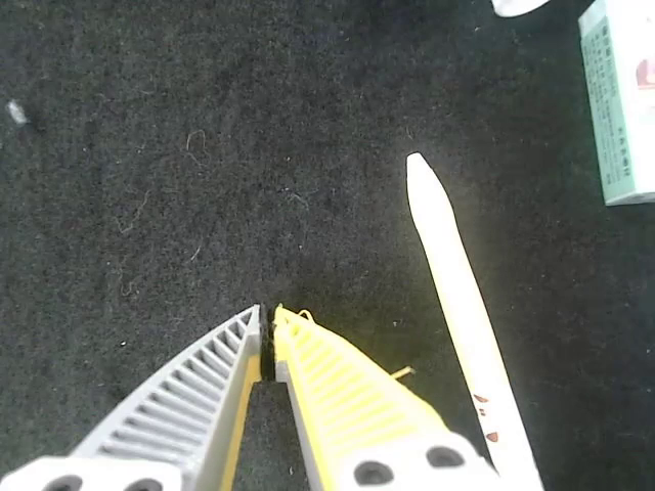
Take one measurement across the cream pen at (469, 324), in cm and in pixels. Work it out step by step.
True size ≈ 1.3 cm
Endpoints: (450, 331), (488, 318)
Size in pixels = √((488 − 450)² + (331 − 318)²) = 40 px
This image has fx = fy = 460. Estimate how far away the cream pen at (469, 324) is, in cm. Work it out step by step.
Depth = focal length × true size ÷ size in pixels = 460 × 1.3 ÷ 40 = 14.9 cm
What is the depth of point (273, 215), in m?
0.175
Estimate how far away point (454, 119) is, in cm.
17.5
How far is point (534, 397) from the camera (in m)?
0.161
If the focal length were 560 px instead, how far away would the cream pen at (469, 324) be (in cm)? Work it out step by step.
Depth = focal length × true size ÷ size in pixels = 560 × 1.3 ÷ 40 = 18.2 cm
